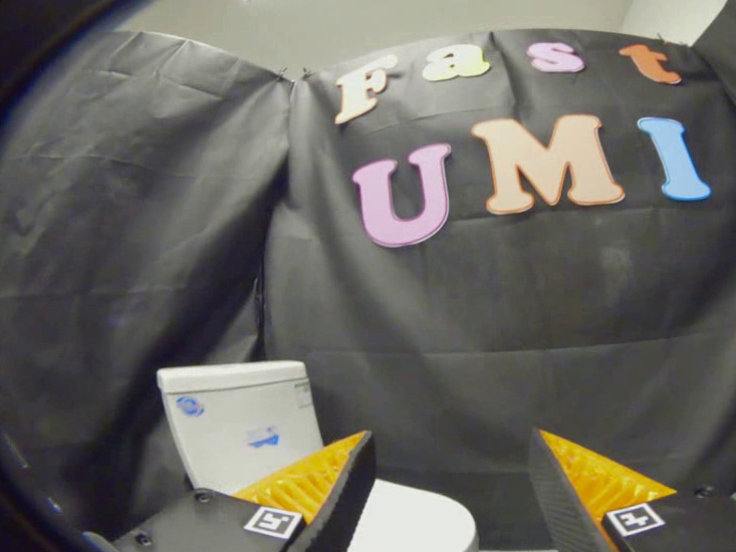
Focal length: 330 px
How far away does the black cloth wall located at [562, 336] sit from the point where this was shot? 61 cm.
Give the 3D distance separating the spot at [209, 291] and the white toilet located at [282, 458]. 53 cm.
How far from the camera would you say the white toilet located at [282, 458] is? 63 cm.
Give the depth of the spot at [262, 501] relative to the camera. 8 cm.
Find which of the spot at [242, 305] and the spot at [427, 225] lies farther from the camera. The spot at [242, 305].
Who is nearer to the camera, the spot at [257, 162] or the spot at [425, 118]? The spot at [425, 118].
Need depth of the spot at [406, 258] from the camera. 82 cm.
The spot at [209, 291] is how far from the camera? 86 cm.
